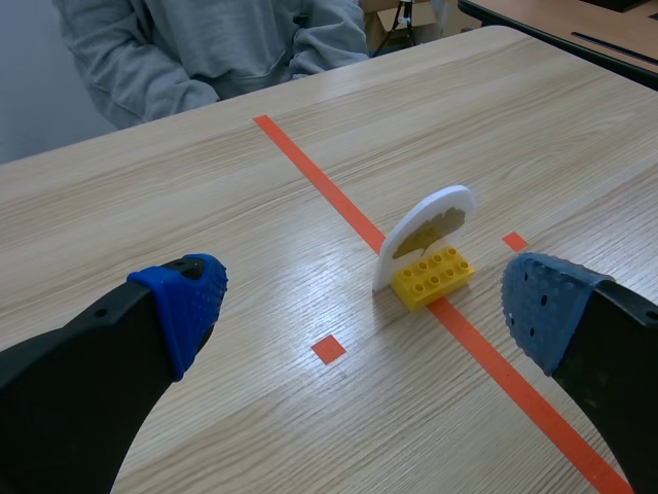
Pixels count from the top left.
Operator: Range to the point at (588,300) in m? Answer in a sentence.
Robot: The depth is 0.084 metres.
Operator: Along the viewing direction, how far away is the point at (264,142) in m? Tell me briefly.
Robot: About 0.490 metres from the camera.
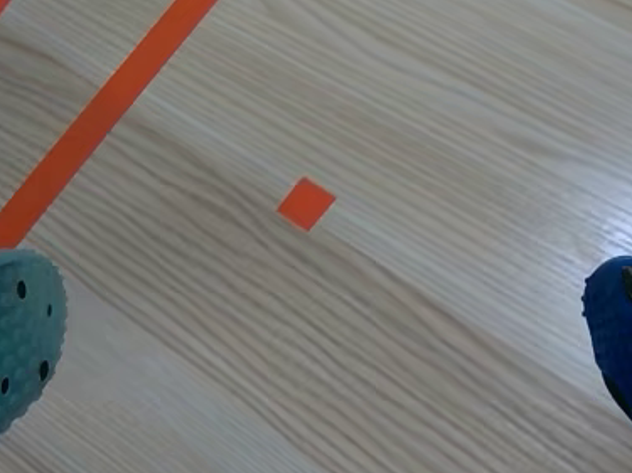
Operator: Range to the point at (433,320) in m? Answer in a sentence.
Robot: The depth is 0.271 metres.
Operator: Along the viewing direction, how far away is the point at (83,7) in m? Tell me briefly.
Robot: About 0.361 metres from the camera.
